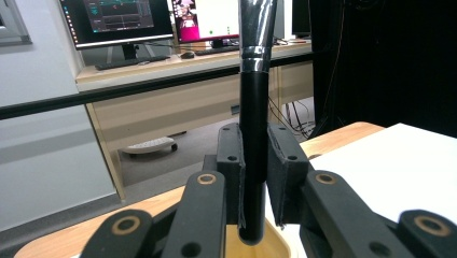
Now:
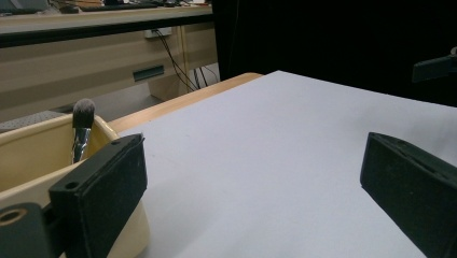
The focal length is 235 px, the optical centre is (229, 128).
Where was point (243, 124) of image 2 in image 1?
[373, 195]
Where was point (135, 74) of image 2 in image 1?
[232, 108]
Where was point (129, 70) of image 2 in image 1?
[228, 104]
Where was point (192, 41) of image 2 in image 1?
[287, 77]
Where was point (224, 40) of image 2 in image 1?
[322, 76]
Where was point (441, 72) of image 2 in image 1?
out of view
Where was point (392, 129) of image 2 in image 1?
out of view
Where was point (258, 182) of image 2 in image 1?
out of view
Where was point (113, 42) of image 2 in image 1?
[218, 80]
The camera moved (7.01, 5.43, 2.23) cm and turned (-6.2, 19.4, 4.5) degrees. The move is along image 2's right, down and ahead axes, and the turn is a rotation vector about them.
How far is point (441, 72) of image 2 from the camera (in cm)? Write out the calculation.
In image 1: out of view, so can't triangulate
Depth ≈ 29.9 cm
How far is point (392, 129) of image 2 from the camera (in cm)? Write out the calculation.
In image 1: out of view, so can't triangulate
Depth ≈ 36.5 cm
